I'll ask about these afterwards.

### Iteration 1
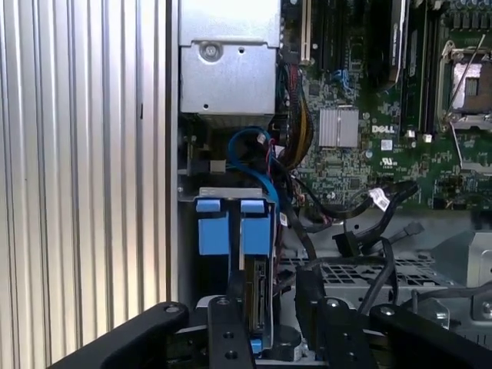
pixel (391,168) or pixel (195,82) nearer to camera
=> Pixel (195,82)
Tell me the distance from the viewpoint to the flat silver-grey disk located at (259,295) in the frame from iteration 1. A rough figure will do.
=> 23 cm
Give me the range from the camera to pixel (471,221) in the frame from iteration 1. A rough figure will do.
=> 37 cm

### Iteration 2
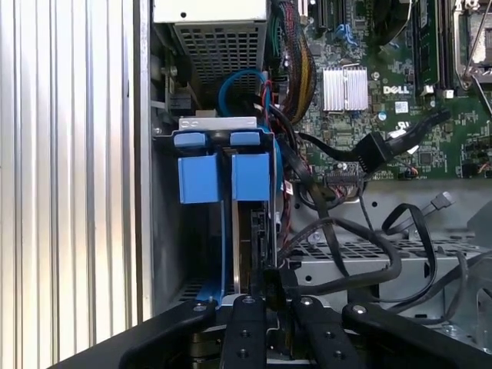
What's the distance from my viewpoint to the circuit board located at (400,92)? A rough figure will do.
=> 30 cm
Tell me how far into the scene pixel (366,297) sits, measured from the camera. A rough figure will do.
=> 22 cm
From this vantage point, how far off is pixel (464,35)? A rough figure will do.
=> 30 cm
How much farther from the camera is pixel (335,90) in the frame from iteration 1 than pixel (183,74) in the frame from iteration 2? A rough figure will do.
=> 14 cm
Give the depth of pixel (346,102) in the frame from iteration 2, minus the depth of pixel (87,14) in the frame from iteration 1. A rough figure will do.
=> -5 cm
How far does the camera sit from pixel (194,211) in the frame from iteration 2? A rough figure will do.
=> 27 cm
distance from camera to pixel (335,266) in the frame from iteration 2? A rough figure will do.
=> 23 cm
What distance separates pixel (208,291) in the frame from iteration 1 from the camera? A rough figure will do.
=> 31 cm
